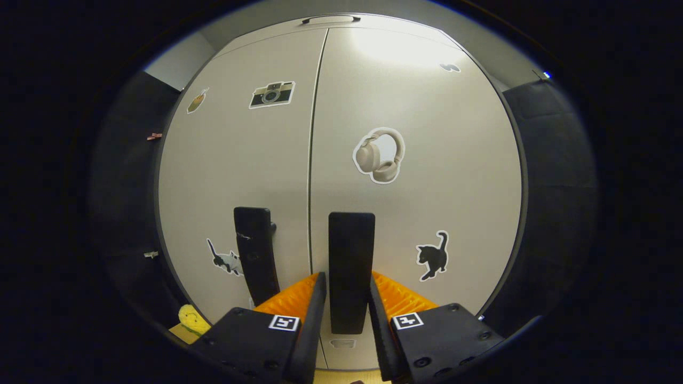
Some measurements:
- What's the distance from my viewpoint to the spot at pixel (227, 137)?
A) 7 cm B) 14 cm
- B)
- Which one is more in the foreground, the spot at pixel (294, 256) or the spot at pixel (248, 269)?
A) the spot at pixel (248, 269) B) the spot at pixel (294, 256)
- A)
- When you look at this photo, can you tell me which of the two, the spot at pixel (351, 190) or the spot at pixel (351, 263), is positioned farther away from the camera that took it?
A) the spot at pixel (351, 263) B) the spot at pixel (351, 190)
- B)
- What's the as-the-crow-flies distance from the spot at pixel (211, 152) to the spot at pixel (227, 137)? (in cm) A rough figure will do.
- 3 cm
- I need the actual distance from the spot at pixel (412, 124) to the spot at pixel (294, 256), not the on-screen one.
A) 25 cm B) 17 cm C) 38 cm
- B)
